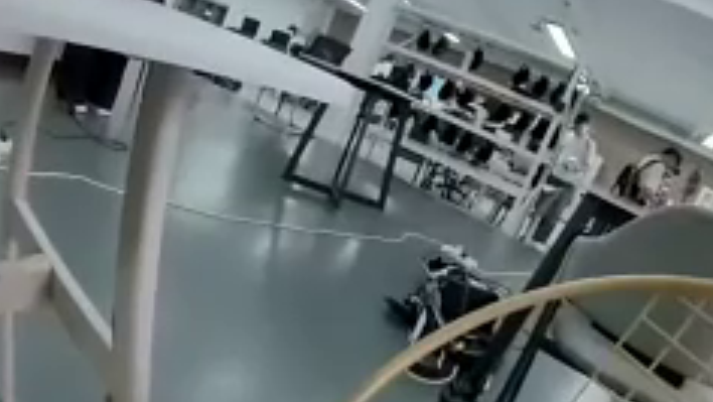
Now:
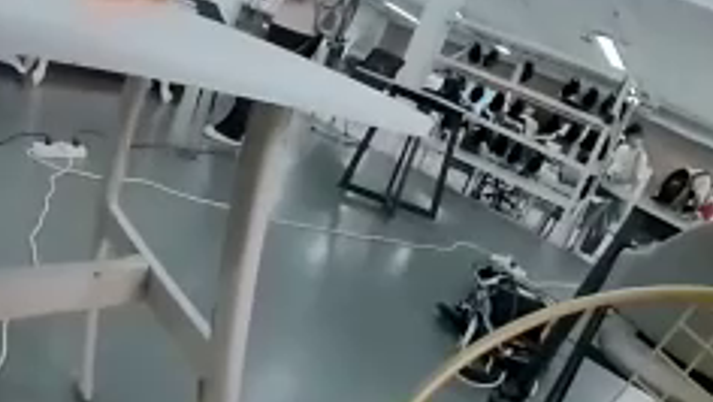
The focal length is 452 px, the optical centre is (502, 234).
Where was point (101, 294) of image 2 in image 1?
[3, 299]
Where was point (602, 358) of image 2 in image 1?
[557, 351]
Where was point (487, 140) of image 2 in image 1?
[436, 129]
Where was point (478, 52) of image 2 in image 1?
[427, 40]
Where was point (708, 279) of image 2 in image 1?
[673, 268]
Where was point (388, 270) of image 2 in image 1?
[335, 264]
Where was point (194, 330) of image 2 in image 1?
[96, 338]
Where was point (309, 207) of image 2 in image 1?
[253, 200]
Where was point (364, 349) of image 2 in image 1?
[308, 348]
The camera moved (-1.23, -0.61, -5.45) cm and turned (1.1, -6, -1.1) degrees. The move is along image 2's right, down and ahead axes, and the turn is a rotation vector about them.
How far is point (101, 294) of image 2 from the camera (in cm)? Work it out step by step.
Same point in image 1: (3, 299)
Lens distortion: too large to triangulate
Estimated depth ~ 42.4 cm
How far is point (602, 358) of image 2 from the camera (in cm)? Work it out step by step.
Same point in image 1: (557, 351)
Lens distortion: small
Corrected for the turn = (557, 351) rotated by (-1.1, 6, 1.1) degrees = (604, 364)
Shift in y = 364 - 358 = 6 px, too small to triangulate
Estimated depth ~ 99.3 cm
